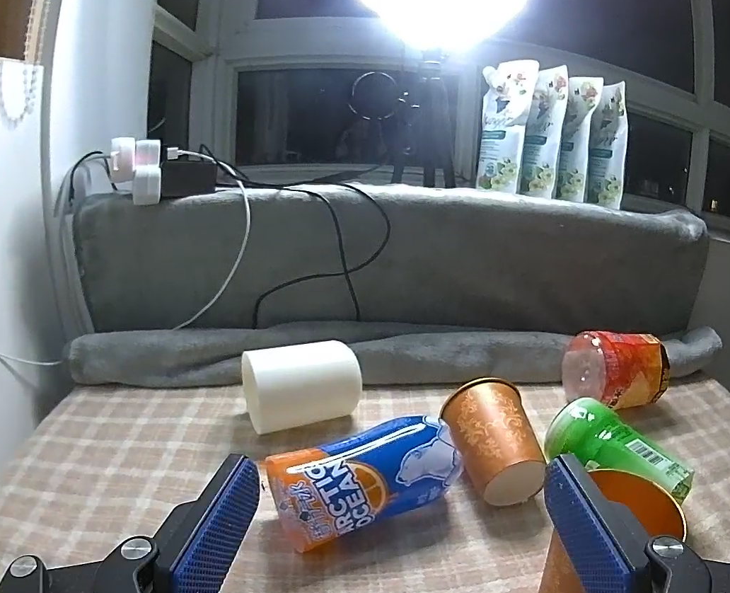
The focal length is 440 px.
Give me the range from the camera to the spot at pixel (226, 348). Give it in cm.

45.1 cm

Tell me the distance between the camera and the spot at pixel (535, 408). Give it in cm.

41.3 cm

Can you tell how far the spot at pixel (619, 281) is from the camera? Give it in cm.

48.8 cm

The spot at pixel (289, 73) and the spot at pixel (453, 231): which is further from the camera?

the spot at pixel (289, 73)

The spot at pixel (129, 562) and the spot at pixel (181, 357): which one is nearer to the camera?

the spot at pixel (129, 562)

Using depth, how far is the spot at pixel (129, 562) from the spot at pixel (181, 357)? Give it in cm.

40.4 cm

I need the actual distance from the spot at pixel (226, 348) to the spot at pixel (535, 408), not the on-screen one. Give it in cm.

33.2 cm

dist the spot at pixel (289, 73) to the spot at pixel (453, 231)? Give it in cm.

93.0 cm

